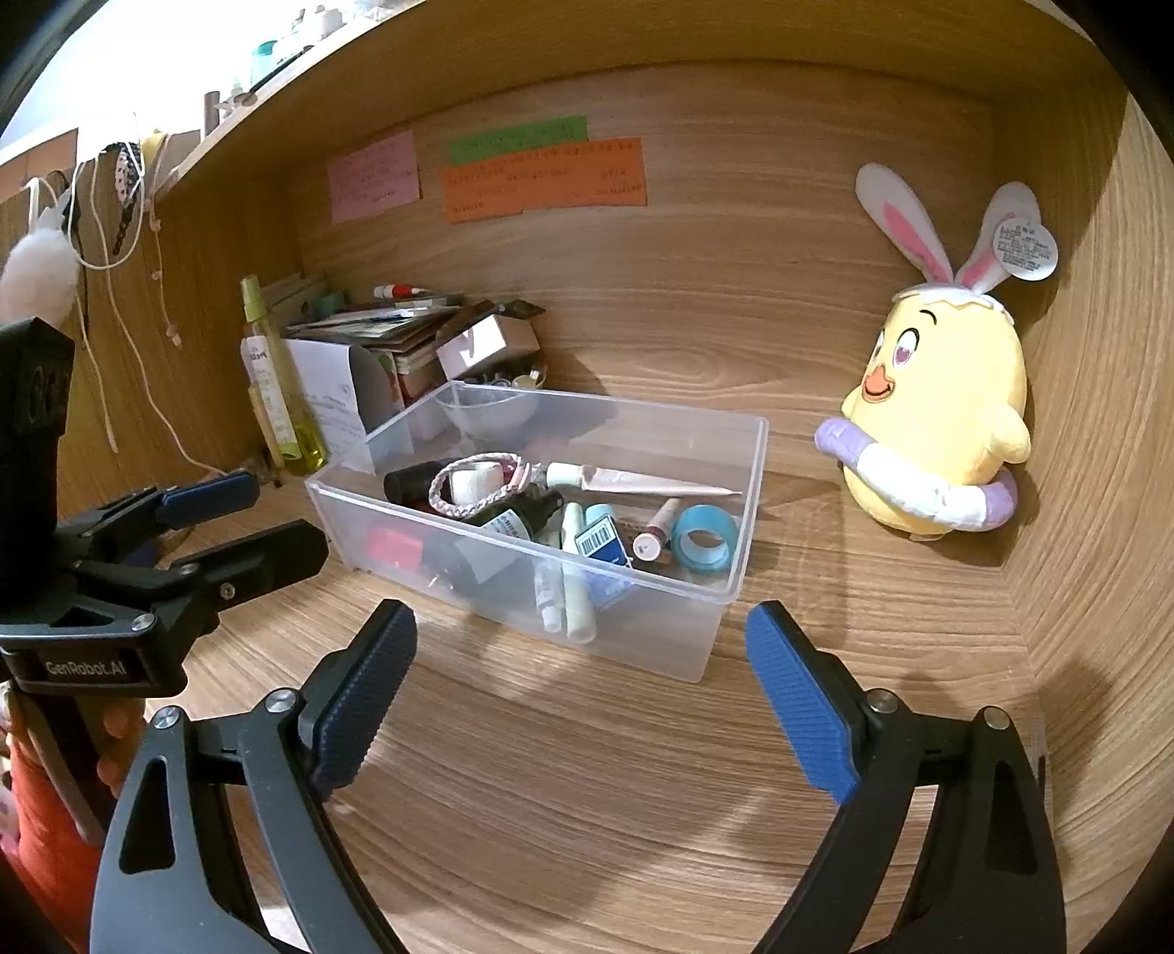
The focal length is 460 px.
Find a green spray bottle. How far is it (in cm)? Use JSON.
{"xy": [276, 382], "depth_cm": 36.5}
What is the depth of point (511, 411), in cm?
35.5
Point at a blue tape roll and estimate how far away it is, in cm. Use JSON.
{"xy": [705, 547], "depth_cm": 26.0}
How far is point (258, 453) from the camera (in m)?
0.466
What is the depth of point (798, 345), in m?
0.349
